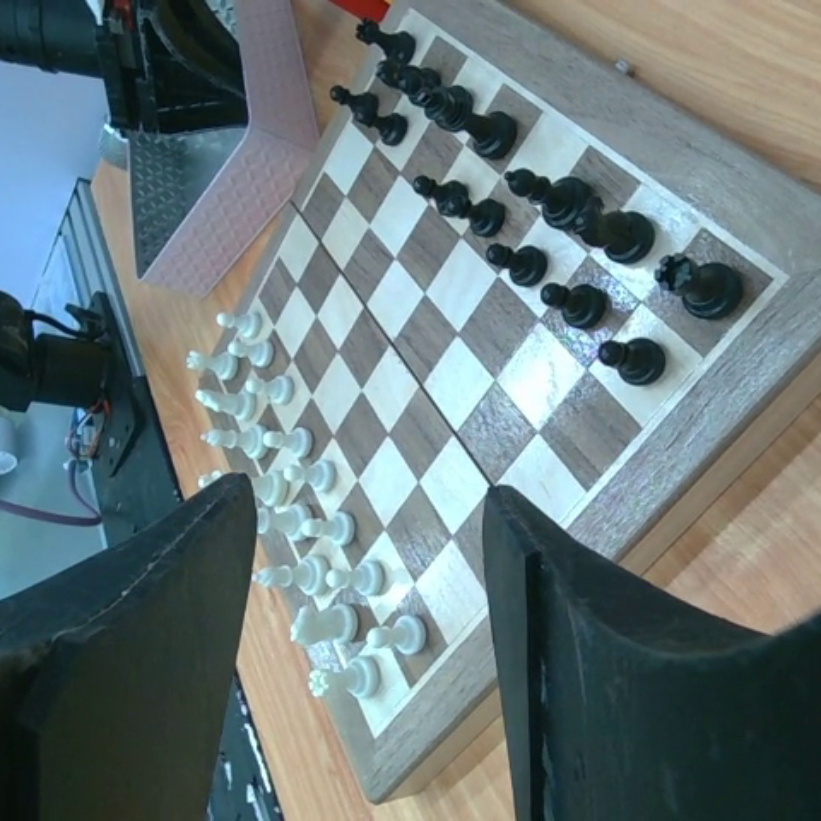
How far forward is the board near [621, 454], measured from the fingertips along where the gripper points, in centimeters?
6.3

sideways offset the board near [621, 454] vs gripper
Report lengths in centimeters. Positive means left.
-8.1

